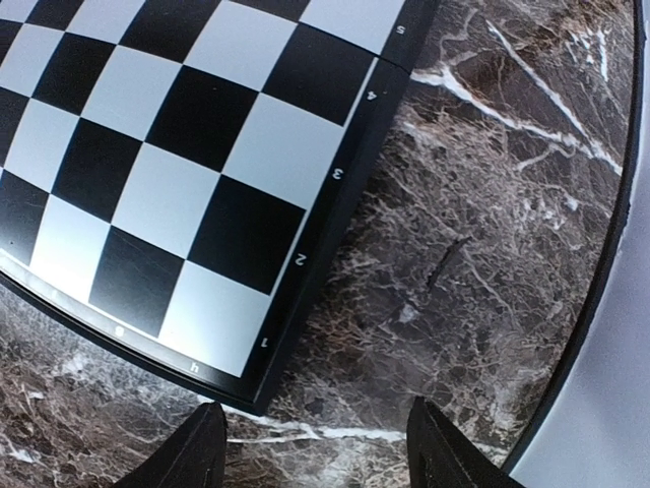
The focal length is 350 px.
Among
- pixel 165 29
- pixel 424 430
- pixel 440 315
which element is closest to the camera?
pixel 424 430

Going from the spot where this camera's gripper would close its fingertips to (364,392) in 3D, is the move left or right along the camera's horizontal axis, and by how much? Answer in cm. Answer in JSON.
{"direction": "right", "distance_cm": 2.1}

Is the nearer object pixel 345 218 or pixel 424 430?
pixel 424 430

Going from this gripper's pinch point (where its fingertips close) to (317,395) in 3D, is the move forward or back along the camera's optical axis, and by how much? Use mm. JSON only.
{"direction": "forward", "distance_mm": 44}

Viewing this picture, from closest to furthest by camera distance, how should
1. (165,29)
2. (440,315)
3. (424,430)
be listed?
(424,430) < (165,29) < (440,315)

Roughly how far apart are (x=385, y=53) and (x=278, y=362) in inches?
4.74

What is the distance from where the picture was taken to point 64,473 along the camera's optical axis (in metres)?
0.129

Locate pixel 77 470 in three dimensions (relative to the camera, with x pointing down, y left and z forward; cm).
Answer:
(12.1, 12.8, 13.0)

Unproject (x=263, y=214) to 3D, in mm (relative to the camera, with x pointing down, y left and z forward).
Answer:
(-10, 17, 115)

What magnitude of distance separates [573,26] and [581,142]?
7.7cm

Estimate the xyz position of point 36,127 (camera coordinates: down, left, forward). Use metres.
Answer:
(-0.047, 0.113, 0.104)

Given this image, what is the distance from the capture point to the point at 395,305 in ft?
0.454

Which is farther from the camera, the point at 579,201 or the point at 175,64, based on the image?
the point at 579,201

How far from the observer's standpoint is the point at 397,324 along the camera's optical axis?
13.9 centimetres

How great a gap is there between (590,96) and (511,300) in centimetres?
12.8

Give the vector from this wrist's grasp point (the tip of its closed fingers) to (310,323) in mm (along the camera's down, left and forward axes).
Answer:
(-21, 2, 42)

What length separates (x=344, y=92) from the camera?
115 mm

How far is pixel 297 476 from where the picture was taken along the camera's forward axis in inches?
5.50

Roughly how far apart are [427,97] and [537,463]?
0.714ft

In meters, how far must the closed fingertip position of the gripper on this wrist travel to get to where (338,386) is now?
0.046

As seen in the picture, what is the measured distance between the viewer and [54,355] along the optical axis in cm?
12.6

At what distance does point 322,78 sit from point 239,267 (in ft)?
0.237

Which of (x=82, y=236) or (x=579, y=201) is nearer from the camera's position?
(x=82, y=236)

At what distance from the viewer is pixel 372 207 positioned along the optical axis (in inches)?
5.32

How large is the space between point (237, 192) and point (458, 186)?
90 mm

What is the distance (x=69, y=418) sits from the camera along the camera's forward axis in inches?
5.05

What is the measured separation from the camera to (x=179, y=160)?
11.1 centimetres
